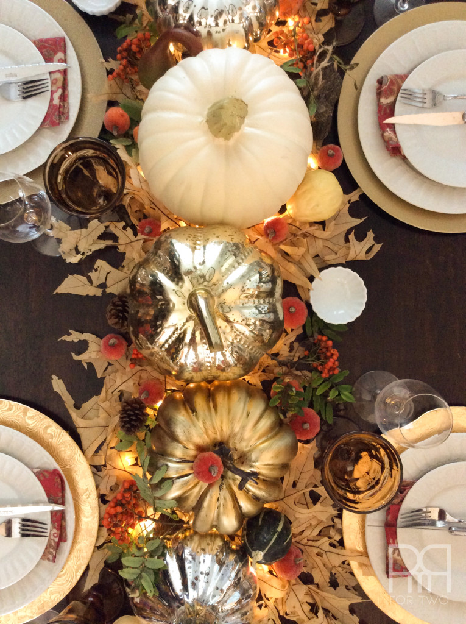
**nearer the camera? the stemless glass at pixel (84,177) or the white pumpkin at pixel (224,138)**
the white pumpkin

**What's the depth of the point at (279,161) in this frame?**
744 mm

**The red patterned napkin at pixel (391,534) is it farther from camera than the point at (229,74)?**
yes

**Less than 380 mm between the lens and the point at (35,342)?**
no

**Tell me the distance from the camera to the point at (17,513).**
839 mm

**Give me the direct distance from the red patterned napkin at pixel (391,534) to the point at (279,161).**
521 mm

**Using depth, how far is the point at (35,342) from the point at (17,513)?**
233 mm

